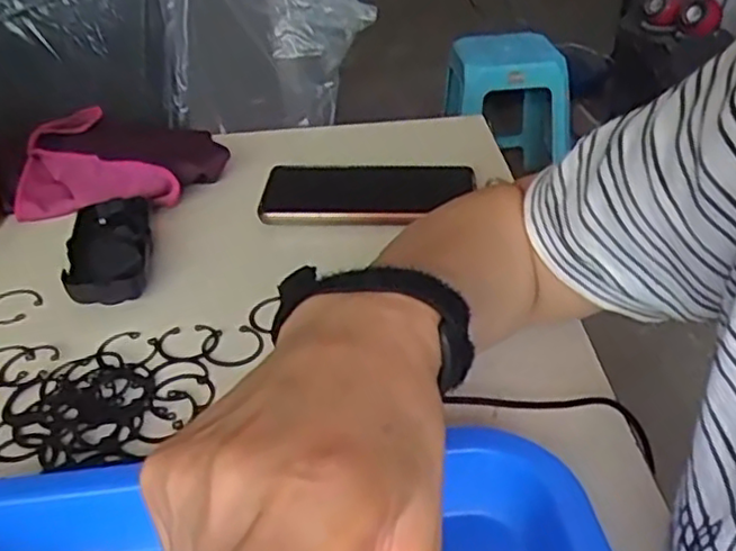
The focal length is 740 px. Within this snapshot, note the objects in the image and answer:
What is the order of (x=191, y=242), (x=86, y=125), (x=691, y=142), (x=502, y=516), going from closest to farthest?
1. (x=691, y=142)
2. (x=502, y=516)
3. (x=191, y=242)
4. (x=86, y=125)

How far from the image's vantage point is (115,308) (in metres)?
0.485

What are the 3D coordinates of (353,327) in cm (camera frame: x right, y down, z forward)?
(-0.4, 1.6, 23.3)

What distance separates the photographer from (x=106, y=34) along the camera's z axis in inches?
31.58

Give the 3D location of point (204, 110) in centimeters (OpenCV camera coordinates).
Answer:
(-18.7, -18.8, 84.6)

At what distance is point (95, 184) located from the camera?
22.95 inches

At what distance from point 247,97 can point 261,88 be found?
3.5 centimetres

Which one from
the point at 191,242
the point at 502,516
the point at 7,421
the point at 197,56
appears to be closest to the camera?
the point at 502,516

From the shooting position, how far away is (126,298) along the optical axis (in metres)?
0.486

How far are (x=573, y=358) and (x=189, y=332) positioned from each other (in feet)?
0.777

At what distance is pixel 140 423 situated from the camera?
0.395 meters

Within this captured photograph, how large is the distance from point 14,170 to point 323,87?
1.232 ft

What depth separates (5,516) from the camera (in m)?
0.320

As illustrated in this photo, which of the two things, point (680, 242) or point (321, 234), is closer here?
point (680, 242)

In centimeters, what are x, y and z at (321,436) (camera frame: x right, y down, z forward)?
(-1.1, 3.9, 17.9)

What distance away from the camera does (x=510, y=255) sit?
36.2 centimetres

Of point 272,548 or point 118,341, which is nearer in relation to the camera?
point 272,548

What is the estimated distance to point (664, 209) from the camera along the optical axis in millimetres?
295

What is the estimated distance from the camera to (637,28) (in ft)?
5.988

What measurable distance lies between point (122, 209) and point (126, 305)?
9.5cm

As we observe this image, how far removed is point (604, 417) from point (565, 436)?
0.079 ft

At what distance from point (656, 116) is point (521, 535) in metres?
0.183

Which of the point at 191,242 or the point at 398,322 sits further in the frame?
the point at 191,242
